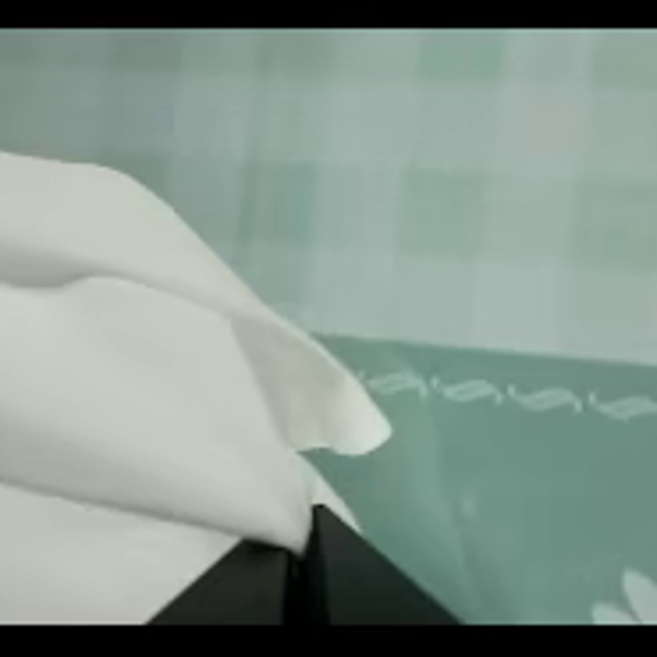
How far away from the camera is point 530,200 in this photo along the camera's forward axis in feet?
1.342

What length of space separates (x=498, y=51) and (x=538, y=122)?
41 mm

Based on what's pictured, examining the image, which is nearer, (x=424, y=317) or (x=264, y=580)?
(x=264, y=580)

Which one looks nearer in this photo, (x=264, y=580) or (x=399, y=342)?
(x=264, y=580)

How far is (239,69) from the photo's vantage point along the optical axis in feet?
1.434

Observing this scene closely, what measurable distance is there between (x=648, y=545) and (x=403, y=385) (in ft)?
0.448

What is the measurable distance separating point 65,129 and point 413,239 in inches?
7.90

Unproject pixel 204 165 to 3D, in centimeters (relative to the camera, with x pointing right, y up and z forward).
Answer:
(-6.6, 8.7, 43.4)

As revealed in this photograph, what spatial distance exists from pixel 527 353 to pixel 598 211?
0.251 feet

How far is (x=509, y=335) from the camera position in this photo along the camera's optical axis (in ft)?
1.325

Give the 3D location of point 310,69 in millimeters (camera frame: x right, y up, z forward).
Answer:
(-9, 135, 432)

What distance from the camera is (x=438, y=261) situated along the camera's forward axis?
0.412 metres

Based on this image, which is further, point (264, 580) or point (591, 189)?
point (591, 189)

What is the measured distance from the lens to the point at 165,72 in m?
0.443

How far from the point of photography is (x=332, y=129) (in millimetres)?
427

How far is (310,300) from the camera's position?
419 millimetres

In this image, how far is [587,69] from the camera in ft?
1.350

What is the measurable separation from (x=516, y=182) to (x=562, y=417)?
4.62 inches

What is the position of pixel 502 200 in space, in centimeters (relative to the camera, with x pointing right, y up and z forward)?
(8.6, 6.3, 41.1)

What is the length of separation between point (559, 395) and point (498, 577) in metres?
0.092

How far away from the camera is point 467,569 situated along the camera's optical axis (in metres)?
0.394
